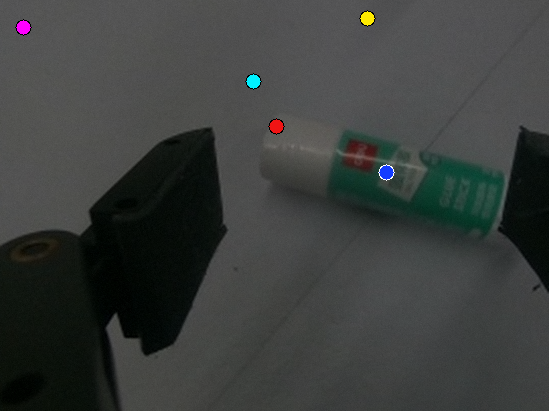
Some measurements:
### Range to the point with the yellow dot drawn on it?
Roughly 18.0 centimetres from the viewpoint.

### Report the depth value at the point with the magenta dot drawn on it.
21.2 centimetres, roughly.

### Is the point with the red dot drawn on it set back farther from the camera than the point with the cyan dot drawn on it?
No

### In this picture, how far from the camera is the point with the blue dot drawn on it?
It's roughly 14.2 centimetres from the lens.

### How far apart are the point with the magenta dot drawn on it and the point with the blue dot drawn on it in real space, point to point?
My estimate is 17.8 centimetres.

